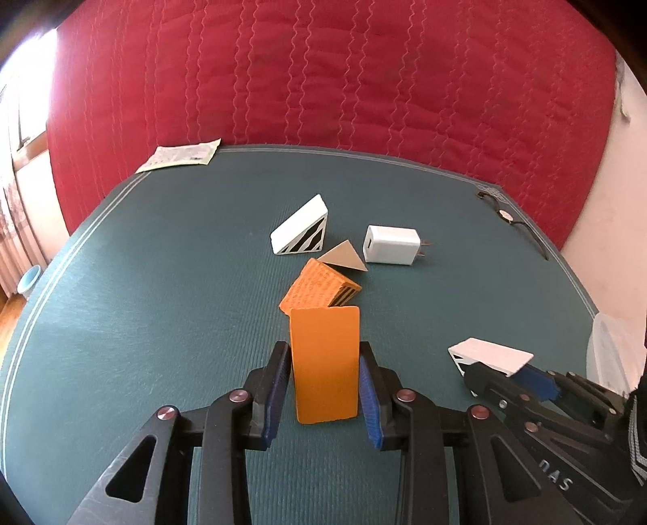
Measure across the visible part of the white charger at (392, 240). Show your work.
Real size ~ 3.1 cm
Edges: (391, 263), (394, 227)
Size in the image = sqrt((394 - 391)**2 + (263 - 227)**2) = 36 px
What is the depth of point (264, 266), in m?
0.20
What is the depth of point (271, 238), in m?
0.22
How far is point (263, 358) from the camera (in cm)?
14.3
